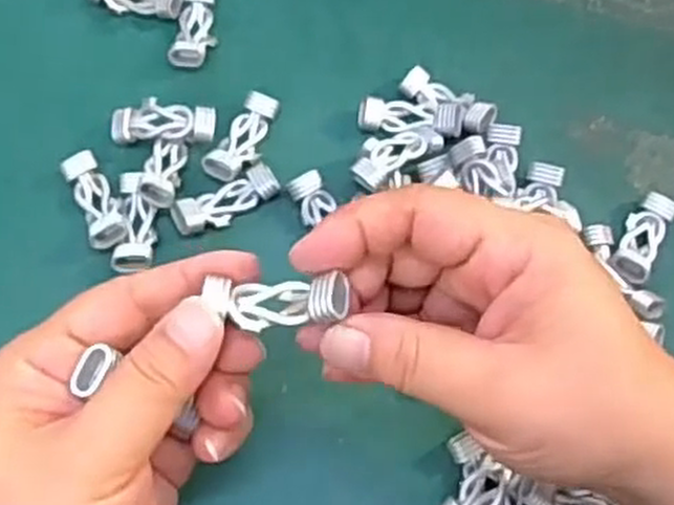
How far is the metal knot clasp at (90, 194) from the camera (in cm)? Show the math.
Opposite edges: (75, 152), (113, 248)
Actual size ≈ 4.3 cm
Size in the image = √((113 - 75)² + (248 - 152)²) = 103 px
Focal length ≈ 830 px
Distance = focal length · actual size / size in the image = 830 · 4.3 / 103 = 34.7 cm
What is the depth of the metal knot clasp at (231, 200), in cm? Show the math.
Opposite edges: (174, 226), (277, 179)
Actual size ≈ 4.7 cm
Size in the image = √((277 - 174)² + (226 - 179)²) = 113 px
Distance = focal length · actual size / size in the image = 830 · 4.7 / 113 = 34.5 cm
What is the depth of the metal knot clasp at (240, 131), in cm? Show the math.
Opposite edges: (274, 98), (214, 181)
Actual size ≈ 4.4 cm
Size in the image = √((274 - 214)² + (181 - 98)²) = 102 px
Distance = focal length · actual size / size in the image = 830 · 4.4 / 102 = 35.8 cm
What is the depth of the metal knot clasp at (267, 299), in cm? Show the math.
Opposite edges: (204, 304), (352, 298)
Actual size ≈ 4.3 cm
Size in the image = √((352 - 204)² + (304 - 298)²) = 148 px
Distance = focal length · actual size / size in the image = 830 · 4.3 / 148 = 24.1 cm
